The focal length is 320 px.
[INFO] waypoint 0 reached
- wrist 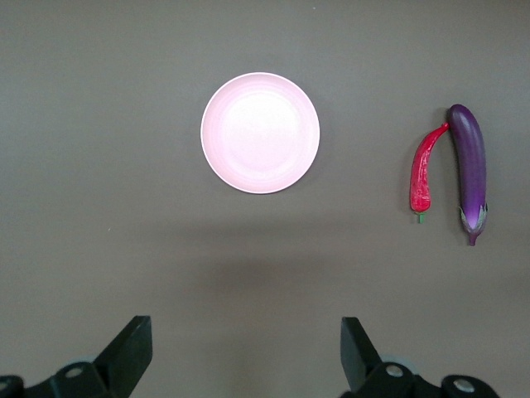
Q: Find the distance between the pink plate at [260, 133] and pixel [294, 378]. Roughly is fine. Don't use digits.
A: Four hundred sixty-eight millimetres.
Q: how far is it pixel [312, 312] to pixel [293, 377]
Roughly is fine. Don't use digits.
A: One hundred thirty-eight millimetres.
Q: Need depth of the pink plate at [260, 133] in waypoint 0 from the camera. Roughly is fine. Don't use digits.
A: Five hundred forty-eight millimetres.
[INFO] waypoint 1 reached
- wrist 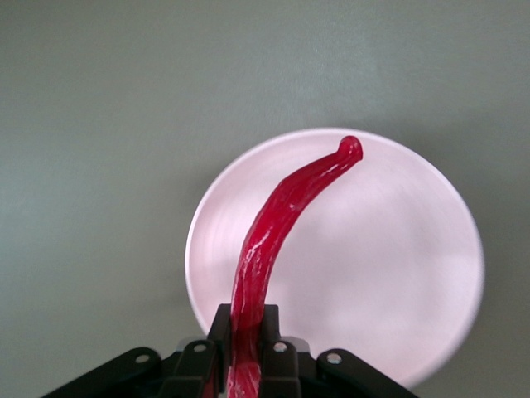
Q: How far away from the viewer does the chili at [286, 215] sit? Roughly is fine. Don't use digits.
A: One hundred forty-five millimetres.
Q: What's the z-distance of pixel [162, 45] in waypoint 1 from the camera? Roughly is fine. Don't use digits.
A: Two hundred twenty-four millimetres.
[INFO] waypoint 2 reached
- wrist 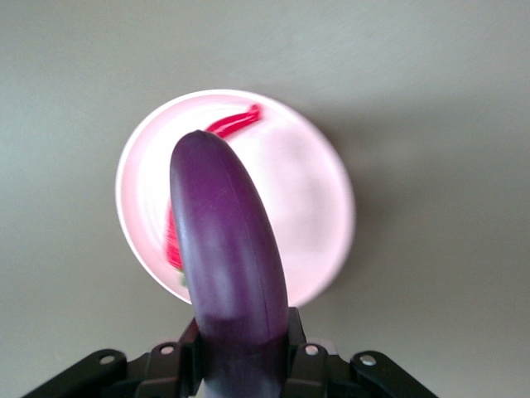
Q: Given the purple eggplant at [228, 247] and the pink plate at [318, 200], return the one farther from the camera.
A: The pink plate.
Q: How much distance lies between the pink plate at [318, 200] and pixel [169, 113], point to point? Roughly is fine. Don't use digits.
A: One hundred thirty-nine millimetres.
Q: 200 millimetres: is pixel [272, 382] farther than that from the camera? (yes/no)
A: No.
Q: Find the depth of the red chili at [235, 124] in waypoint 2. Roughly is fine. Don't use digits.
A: Two hundred fifty-five millimetres.
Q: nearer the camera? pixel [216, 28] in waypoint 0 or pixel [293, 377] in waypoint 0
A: Pixel [216, 28] in waypoint 0.
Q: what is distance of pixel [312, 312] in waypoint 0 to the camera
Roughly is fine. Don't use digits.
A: Five hundred ninety-nine millimetres.
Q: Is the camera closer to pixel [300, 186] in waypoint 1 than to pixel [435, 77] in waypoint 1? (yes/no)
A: Yes.
